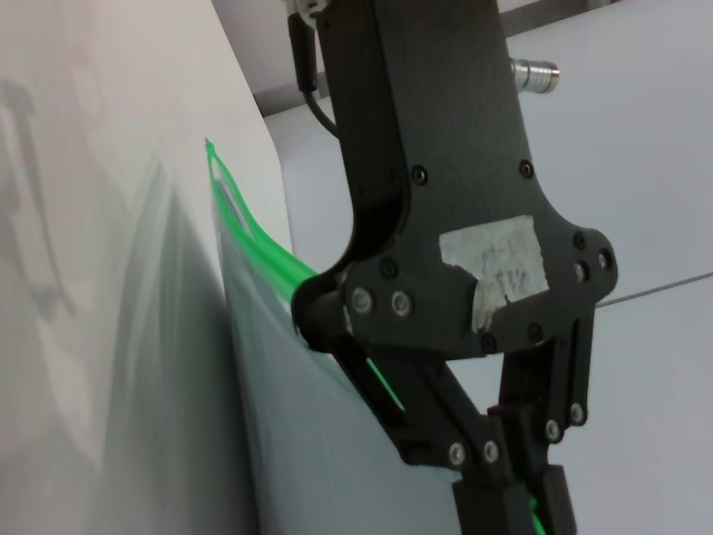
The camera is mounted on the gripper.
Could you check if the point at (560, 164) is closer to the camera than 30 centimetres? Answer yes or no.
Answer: No
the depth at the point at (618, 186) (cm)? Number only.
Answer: 60.0
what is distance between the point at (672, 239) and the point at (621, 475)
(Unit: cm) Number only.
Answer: 20.6
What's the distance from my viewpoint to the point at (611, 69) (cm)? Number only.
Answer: 67.8
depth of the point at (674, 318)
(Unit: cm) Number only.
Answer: 52.1
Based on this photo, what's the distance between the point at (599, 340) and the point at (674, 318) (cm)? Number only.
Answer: 5.8
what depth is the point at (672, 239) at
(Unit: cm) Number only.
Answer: 55.9
